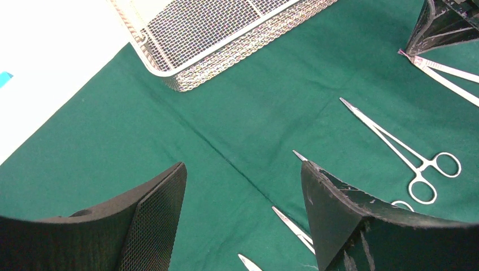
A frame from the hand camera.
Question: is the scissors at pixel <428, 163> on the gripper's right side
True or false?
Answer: true

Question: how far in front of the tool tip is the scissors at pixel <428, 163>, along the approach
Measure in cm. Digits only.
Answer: 8.2

